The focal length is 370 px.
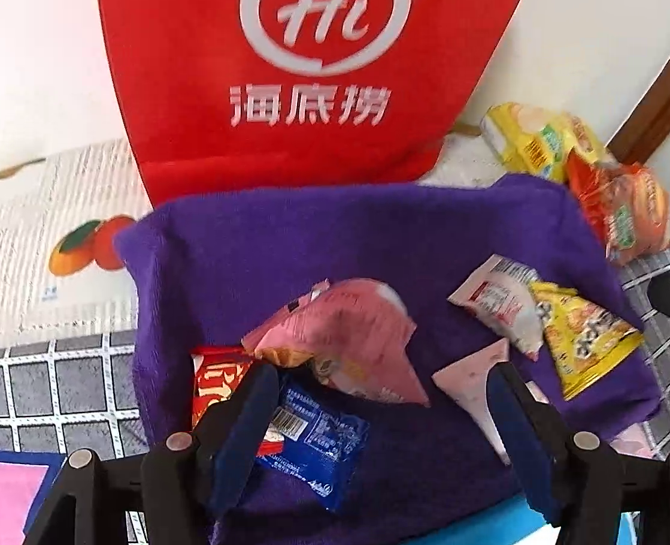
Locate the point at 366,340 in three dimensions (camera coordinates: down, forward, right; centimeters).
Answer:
(3.2, 16.8, 1.4)

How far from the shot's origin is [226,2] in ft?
0.428

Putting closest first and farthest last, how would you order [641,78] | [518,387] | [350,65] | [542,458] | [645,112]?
[542,458] < [518,387] < [350,65] < [641,78] < [645,112]

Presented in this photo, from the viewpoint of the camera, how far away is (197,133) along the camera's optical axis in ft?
0.656

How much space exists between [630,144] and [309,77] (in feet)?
1.962

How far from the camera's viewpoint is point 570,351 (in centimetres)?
21.4

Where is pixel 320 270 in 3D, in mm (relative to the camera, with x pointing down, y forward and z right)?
(-1, 236, -9)

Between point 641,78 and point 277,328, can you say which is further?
point 641,78

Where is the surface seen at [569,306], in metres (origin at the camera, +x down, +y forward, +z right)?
(0.023, 0.213, 0.158)

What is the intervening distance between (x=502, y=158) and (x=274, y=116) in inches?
9.97

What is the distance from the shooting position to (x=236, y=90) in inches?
7.07

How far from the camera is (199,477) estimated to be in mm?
67

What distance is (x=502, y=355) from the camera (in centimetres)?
20.5

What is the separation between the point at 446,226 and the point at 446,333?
81 mm

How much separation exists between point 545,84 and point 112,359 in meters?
0.514

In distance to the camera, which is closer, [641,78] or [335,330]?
[335,330]

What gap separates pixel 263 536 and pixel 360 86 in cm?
24.3

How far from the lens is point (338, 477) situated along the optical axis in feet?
0.533

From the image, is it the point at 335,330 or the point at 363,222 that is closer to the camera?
the point at 335,330

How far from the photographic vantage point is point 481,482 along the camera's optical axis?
0.574 feet

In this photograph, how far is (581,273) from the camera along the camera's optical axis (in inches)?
10.09

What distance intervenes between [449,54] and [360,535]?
25.9 centimetres

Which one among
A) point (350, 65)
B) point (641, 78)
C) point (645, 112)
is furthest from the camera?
point (645, 112)
